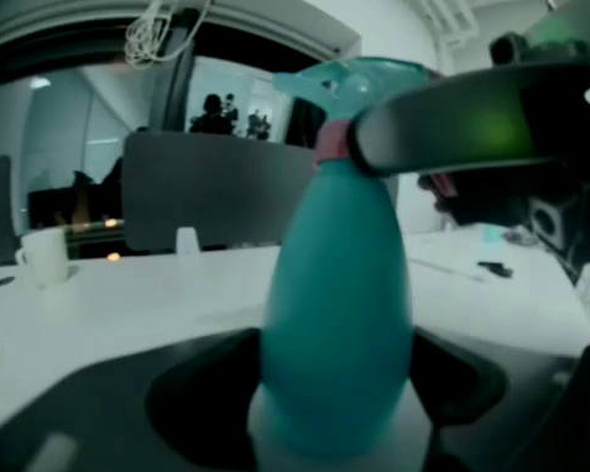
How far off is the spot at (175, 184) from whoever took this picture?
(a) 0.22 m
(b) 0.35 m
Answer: (b)
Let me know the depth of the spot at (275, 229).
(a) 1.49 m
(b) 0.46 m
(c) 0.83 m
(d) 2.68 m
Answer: (b)
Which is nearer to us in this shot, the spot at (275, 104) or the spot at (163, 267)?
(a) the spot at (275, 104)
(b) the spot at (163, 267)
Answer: (b)
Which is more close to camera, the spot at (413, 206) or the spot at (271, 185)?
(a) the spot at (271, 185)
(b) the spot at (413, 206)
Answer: (a)
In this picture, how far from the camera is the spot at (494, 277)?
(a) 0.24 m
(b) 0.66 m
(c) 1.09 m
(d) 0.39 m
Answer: (a)
